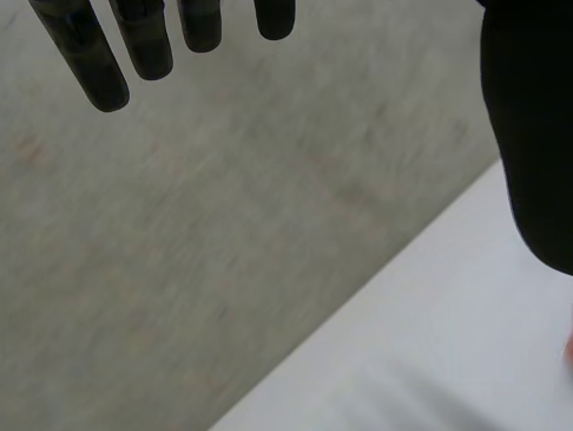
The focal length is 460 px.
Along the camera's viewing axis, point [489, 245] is 465mm out.
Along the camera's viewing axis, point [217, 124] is 600mm out.
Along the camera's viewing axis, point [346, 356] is 490mm out.
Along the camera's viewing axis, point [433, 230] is 616mm out.
